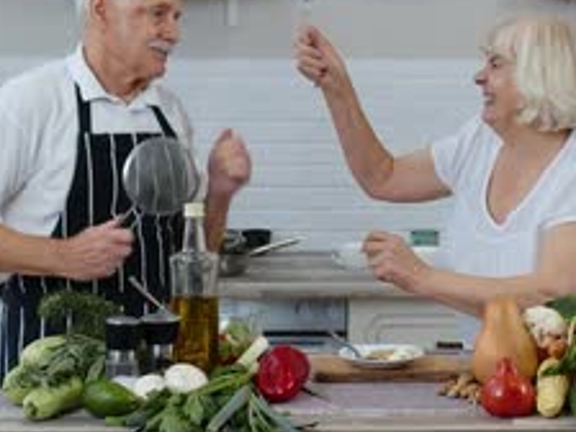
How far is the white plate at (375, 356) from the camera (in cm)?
347.5
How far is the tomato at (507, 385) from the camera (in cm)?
313.9
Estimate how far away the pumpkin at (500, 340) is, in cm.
323.0
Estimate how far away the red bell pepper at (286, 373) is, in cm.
321.3
